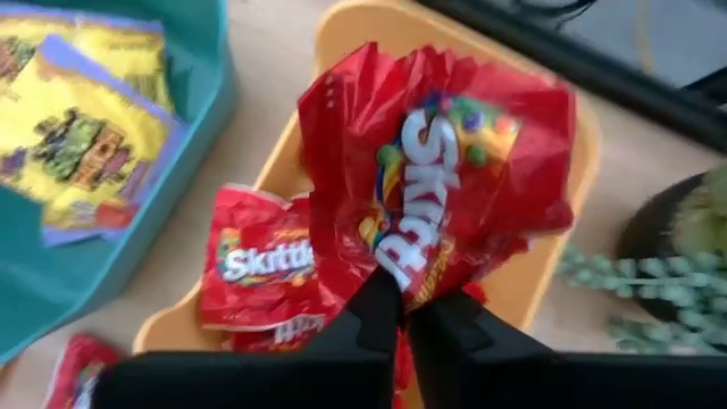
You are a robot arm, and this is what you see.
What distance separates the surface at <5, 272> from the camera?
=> ~21.2 centimeters
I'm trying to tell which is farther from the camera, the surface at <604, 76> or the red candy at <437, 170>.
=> The surface at <604, 76>
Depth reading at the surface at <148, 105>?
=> ~20.1 centimeters
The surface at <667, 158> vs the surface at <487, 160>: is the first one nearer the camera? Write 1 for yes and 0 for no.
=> 0
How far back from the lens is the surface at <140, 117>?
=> ~20.0 centimeters
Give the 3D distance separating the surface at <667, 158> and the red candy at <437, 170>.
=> ~26.4 centimeters
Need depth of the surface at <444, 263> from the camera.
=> ~8.0 centimeters
